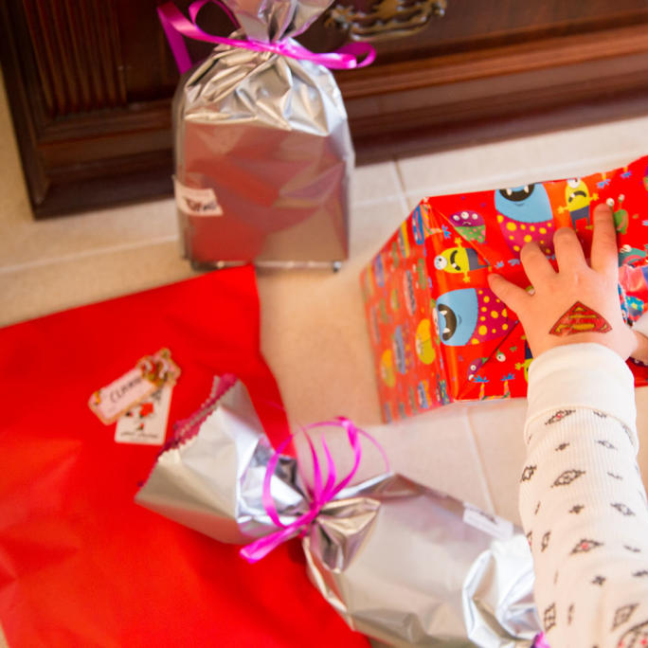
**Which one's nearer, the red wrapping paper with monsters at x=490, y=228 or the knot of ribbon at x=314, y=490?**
red wrapping paper with monsters

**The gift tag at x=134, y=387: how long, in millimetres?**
76

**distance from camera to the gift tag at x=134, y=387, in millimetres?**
968

